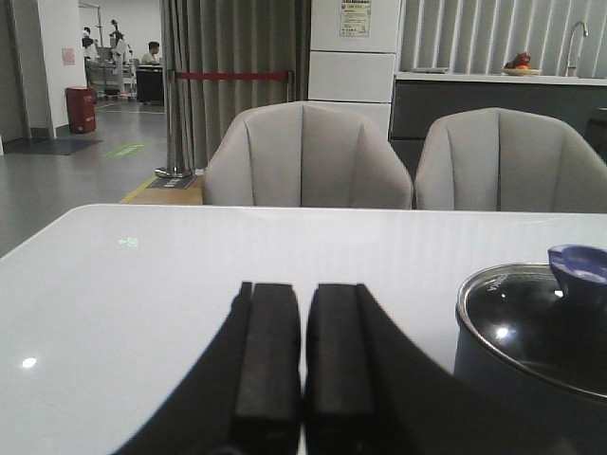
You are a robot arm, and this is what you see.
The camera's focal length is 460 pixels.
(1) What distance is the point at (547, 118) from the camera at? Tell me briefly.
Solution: Along the camera's viewing axis, the point at (547, 118) is 121.2 centimetres out.
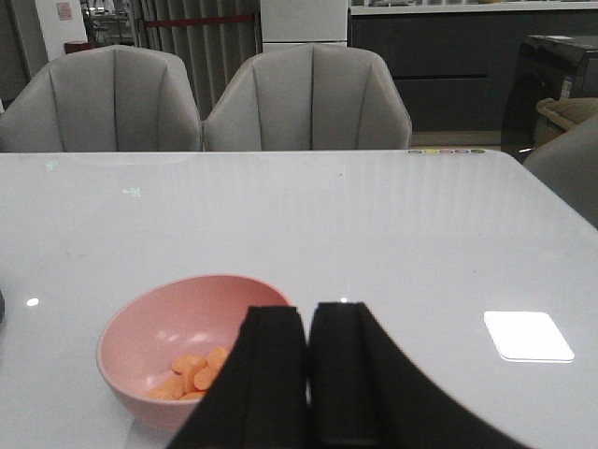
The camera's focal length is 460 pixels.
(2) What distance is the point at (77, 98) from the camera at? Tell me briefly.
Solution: Along the camera's viewing axis, the point at (77, 98) is 118.3 centimetres out.
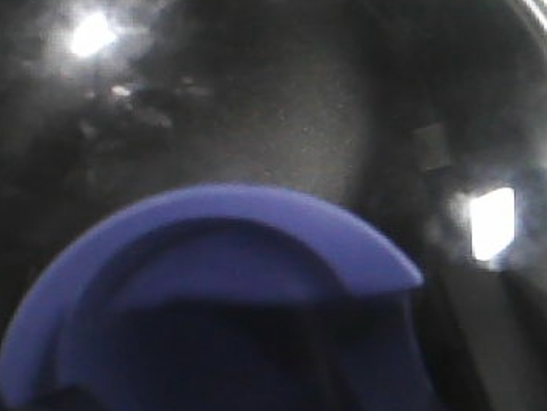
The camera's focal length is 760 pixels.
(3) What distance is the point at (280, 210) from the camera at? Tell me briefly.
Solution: Along the camera's viewing axis, the point at (280, 210) is 8.9 centimetres out.
